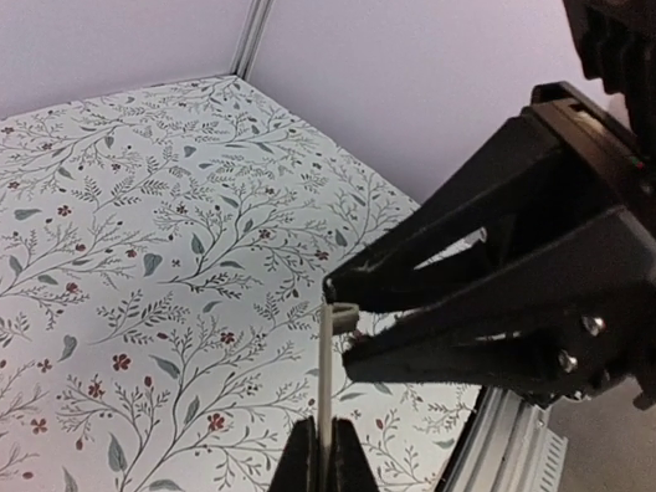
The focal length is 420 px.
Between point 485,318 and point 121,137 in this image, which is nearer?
point 485,318

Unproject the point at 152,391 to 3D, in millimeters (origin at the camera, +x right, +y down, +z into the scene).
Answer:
(-147, 124, 322)

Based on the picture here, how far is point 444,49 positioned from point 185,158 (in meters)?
0.46

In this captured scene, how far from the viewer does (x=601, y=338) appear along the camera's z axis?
0.318 feet

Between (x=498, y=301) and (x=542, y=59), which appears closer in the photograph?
(x=498, y=301)

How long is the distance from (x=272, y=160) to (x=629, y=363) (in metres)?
0.59

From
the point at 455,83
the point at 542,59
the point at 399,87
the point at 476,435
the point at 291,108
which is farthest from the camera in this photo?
the point at 291,108

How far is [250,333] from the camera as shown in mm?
407

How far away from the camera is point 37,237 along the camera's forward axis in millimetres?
373

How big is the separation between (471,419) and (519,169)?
0.41m

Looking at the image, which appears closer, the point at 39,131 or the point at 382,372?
the point at 382,372

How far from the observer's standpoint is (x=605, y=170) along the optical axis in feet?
0.30

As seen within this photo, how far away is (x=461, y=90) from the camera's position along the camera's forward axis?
0.66m

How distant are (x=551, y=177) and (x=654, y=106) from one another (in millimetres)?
42

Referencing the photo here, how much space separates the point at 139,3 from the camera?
560 millimetres

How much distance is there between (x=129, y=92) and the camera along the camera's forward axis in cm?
63.5

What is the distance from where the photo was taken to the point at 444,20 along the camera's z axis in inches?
24.45

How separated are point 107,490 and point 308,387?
20.5 cm

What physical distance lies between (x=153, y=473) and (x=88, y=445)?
0.06m

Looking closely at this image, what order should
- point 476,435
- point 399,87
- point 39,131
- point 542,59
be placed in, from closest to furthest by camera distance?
point 476,435 → point 39,131 → point 542,59 → point 399,87

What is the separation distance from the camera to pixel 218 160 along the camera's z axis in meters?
0.59

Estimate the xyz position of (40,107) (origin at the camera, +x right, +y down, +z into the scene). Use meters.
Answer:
(-0.448, -0.209, 0.530)

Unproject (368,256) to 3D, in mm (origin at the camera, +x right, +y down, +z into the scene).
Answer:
(11, 3, 115)
